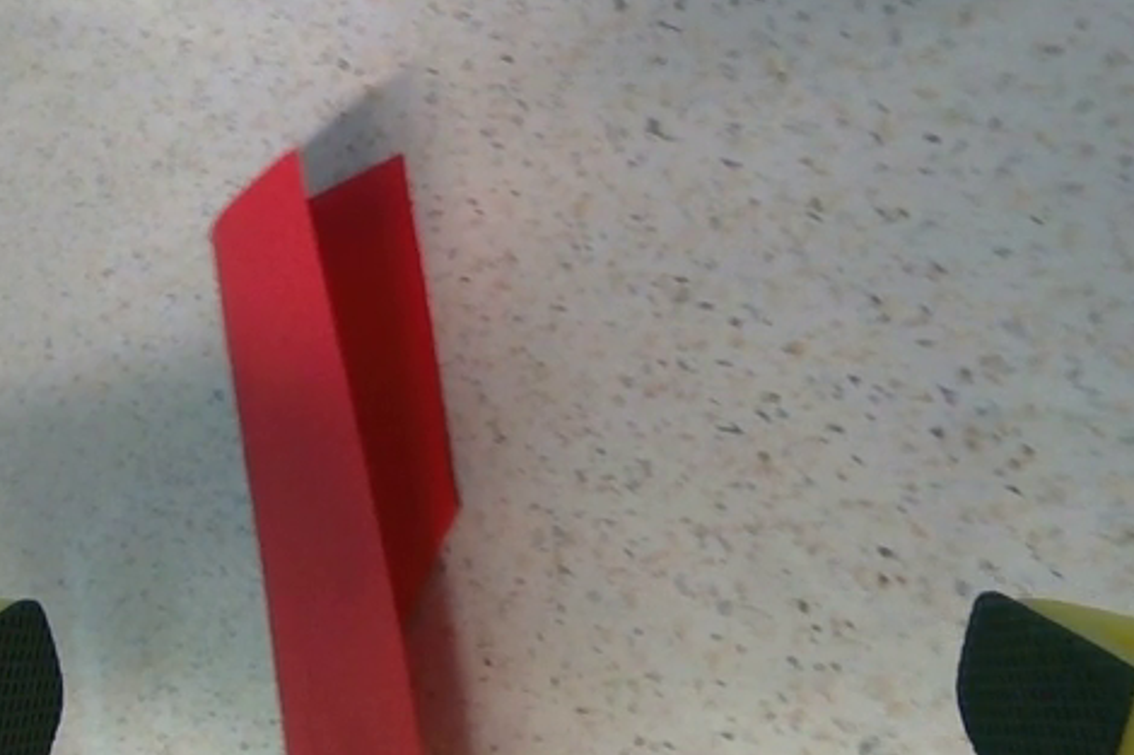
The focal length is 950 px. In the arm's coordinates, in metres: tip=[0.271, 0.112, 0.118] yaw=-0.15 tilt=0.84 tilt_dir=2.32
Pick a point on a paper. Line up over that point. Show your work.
Paper: pixel (338, 507)
Where the gripper would land: (899, 488)
Offset right in the picture ~ -0.138 m
Offset up in the picture ~ -0.017 m
Picture right, in the arm's axes = (cos(yaw), sin(yaw)) = (cos(-0.15), sin(-0.15)) = (0.989, -0.149)
Picture up, in the arm's axes = (-sin(yaw), cos(yaw)) = (0.149, 0.989)
Move = offset right * picture right + offset up * picture up = -0.138 * (0.989, -0.149) + (-0.017) * (0.149, 0.989) = (-0.139, 0.004) m
New position = tip + move = (0.271, 0.112) + (-0.139, 0.004) = (0.132, 0.116) m
Length of the move = sqrt((-0.139)**2 + 0.004**2) = 0.139 m
Already lined up (within 0.02 m)? 0.139 >= 0.02, so no
